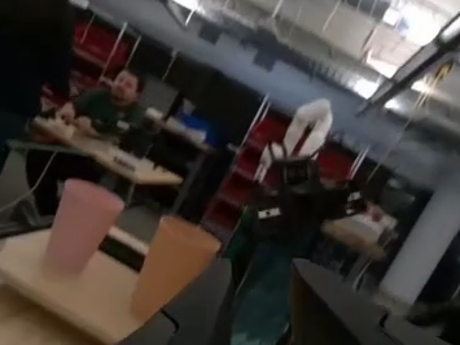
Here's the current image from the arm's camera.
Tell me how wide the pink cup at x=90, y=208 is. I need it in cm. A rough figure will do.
7 cm
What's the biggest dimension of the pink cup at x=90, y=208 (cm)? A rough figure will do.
13 cm
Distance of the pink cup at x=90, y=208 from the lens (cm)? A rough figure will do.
53 cm
